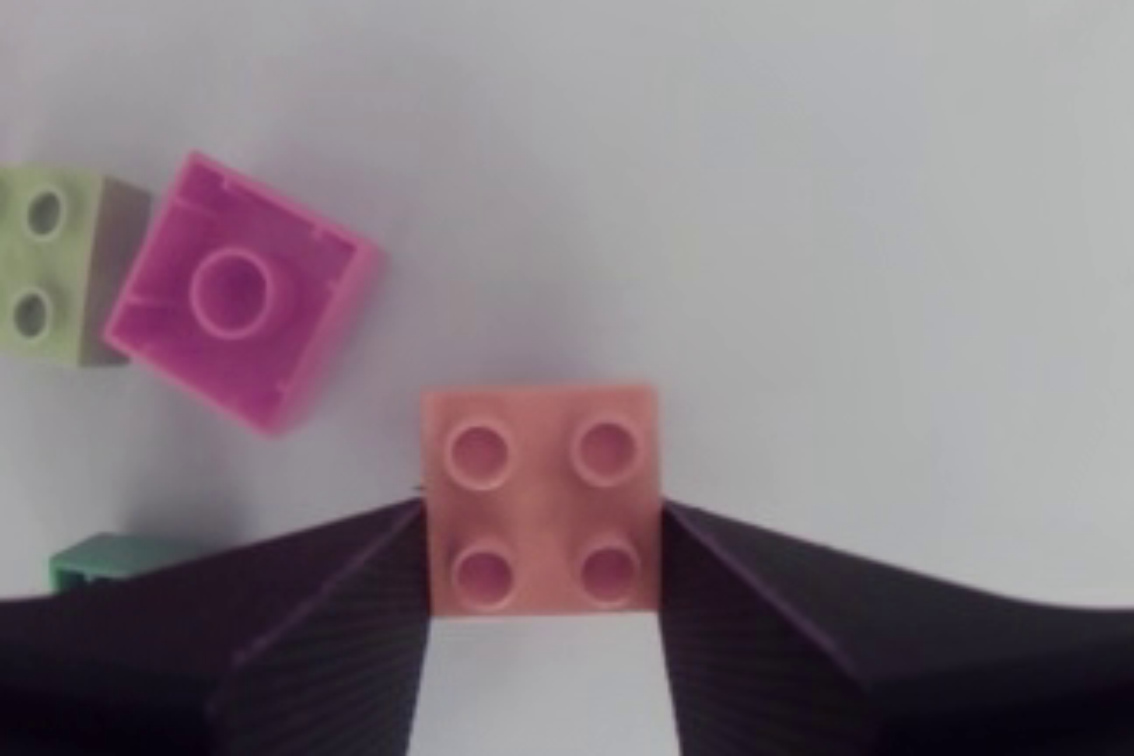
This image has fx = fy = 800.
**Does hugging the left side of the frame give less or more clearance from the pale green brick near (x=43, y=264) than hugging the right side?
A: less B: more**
A

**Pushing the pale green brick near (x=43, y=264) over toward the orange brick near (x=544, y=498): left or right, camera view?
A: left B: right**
B

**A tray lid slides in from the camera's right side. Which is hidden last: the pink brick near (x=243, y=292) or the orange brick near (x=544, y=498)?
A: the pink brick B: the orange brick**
A

